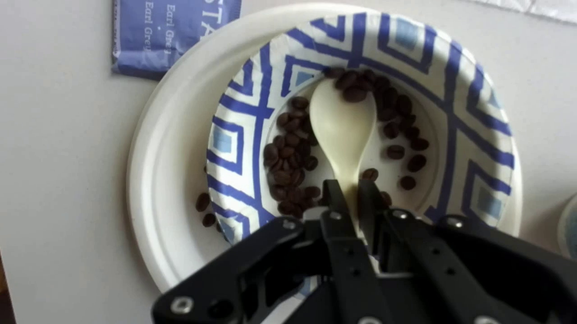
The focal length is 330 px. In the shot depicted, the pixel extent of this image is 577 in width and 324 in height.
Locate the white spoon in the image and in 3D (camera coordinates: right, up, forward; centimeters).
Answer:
[344,130], at (2.8, 1.8, 17.4)

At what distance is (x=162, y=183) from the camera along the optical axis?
20.6cm

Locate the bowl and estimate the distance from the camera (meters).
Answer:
[473,144], 0.157 meters

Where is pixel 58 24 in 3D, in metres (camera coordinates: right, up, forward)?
(-0.143, 0.086, 0.204)

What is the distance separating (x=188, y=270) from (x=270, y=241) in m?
0.137

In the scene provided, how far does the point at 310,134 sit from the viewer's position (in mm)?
189

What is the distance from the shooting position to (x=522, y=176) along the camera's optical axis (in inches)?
7.31

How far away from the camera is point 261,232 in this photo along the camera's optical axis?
4.57 inches

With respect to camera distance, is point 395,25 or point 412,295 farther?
point 395,25

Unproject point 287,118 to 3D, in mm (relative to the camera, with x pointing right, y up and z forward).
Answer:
(-2, 26, 187)

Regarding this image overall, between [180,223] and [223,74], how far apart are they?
4.00 inches

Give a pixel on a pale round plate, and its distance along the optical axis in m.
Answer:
[166,175], 0.204 m

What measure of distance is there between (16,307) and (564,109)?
39.5 cm

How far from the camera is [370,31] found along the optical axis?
145 mm

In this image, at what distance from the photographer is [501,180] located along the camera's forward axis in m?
0.152

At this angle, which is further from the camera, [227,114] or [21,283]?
[21,283]

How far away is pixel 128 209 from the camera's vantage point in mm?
225

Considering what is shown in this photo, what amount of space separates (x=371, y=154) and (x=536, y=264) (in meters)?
0.104

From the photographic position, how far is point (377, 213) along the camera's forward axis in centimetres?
13.7

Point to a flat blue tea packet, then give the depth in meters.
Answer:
[166, 35], 0.193 meters

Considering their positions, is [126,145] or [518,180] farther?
[126,145]
